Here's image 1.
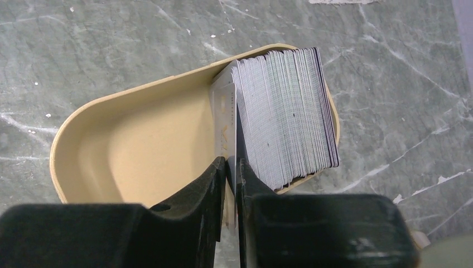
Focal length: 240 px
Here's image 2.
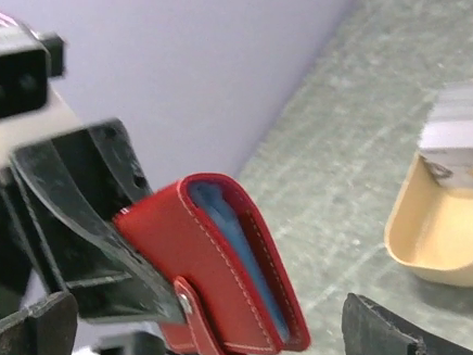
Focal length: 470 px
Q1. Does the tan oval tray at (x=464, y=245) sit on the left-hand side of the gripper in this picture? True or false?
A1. false

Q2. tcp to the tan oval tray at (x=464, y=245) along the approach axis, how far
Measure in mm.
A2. approx. 183 mm

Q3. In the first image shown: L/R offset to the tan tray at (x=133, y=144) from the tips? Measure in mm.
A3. 74 mm to the left

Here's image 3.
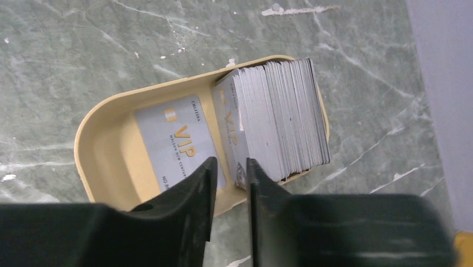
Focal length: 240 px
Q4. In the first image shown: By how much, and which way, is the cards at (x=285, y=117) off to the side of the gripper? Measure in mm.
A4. 34 mm to the right

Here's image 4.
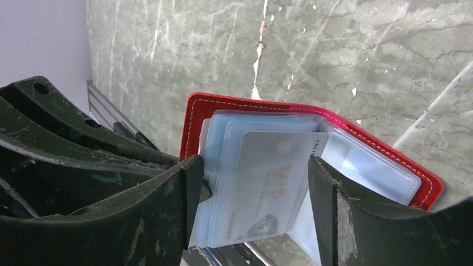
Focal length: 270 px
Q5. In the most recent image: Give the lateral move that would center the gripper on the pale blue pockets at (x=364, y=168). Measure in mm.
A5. 63 mm to the right

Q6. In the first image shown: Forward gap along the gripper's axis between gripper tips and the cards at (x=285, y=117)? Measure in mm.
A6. approx. 28 mm

